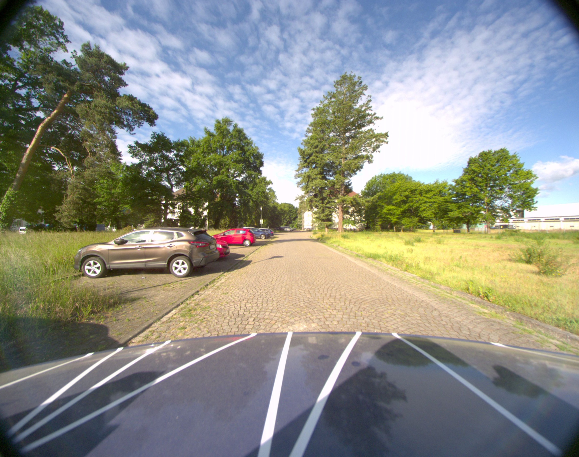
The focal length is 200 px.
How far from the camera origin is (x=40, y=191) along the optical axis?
80.8 feet

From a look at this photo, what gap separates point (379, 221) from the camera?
164 ft

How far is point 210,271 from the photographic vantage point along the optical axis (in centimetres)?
798

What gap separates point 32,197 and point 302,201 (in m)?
37.6

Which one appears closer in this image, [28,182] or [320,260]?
[320,260]

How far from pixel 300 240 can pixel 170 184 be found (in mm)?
26404

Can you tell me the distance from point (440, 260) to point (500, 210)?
2664cm

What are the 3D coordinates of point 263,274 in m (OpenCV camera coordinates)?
(-0.95, 1.53, 7.12)

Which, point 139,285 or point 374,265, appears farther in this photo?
point 374,265

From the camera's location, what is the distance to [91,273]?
6233 mm

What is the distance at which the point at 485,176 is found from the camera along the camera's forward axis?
25305 mm

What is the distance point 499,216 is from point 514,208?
5.31 metres

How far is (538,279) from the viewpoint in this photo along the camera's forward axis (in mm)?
6229

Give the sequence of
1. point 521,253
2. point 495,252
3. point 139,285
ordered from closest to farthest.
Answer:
point 139,285 < point 521,253 < point 495,252

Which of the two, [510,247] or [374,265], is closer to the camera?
[374,265]

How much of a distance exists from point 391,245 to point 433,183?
114ft

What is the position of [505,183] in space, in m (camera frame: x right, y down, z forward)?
(26.68, -5.92, 25.23)

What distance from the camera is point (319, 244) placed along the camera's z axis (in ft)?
66.0

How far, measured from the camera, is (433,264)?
8530mm

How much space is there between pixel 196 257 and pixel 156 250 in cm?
129

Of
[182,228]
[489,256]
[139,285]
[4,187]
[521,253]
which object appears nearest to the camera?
[139,285]

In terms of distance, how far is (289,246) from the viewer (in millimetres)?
16870

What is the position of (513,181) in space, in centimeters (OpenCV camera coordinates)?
(2657, -591, 2420)
